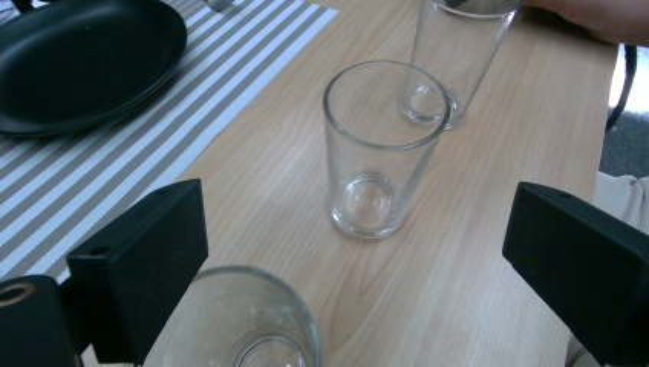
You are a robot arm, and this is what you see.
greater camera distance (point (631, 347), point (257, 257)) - Point (257, 257)
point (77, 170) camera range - 278 mm
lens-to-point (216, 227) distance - 250 mm
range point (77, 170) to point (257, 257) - 178 mm
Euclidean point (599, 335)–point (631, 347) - 6 mm
